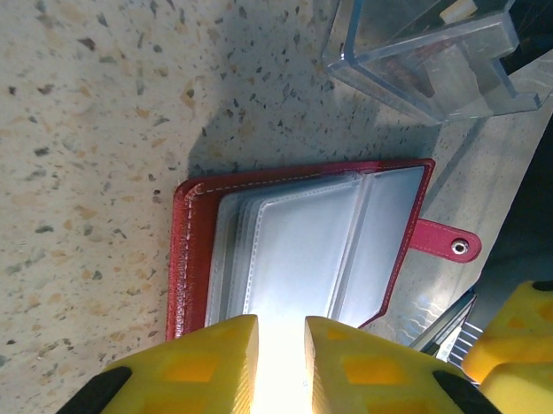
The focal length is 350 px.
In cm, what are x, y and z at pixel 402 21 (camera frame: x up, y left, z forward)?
(6.9, -4.7, 12.7)

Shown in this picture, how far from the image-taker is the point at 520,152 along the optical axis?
43.3 cm

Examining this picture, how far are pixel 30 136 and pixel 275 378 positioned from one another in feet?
0.411

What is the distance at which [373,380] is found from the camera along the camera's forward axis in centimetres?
7.1

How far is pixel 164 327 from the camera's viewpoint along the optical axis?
10.2 centimetres

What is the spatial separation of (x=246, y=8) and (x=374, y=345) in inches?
3.24

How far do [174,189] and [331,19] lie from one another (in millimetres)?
70

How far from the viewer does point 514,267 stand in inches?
23.34

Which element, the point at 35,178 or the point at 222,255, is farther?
the point at 222,255

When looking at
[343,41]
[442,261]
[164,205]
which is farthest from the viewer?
[442,261]

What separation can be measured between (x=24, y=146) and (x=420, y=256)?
0.881 feet

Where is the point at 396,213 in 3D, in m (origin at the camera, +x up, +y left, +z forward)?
(-0.003, -0.062, 0.177)

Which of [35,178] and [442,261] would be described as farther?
[442,261]

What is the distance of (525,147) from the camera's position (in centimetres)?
44.1

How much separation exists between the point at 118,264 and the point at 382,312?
0.181m

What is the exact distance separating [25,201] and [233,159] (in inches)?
1.96

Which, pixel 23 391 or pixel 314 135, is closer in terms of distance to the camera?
pixel 23 391

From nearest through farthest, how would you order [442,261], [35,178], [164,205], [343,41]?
[35,178] → [164,205] → [343,41] → [442,261]

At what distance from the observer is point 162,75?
74 mm

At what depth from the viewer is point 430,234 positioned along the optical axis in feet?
0.718

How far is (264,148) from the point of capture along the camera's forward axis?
0.342 feet

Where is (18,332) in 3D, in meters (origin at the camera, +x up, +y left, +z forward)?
(-0.026, 0.054, 0.072)

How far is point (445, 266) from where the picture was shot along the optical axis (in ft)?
1.164
